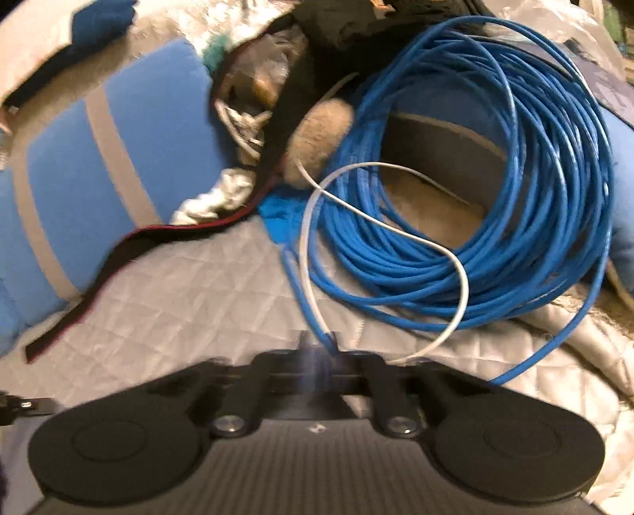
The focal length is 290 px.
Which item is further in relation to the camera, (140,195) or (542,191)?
(140,195)

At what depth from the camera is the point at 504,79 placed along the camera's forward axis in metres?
0.148

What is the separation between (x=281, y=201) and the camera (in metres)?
0.380

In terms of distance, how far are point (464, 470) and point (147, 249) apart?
466 millimetres

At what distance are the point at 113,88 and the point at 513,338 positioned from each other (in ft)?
2.069

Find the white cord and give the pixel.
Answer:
(396, 229)

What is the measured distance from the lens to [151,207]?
1.350ft

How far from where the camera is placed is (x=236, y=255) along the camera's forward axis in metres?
0.350

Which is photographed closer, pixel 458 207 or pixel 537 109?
pixel 537 109

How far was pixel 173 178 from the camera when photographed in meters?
0.411

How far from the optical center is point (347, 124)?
0.303 metres

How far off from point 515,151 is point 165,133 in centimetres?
46.0

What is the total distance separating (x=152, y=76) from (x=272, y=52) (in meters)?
0.215

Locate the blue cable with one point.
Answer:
(495, 257)

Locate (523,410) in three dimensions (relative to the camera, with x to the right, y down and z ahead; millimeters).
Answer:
(50, 35, 51)

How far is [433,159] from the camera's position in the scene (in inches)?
10.68

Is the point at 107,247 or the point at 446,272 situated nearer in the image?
the point at 446,272

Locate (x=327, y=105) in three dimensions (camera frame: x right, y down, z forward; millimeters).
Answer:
(15, -190, 307)

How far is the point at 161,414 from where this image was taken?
0.179ft
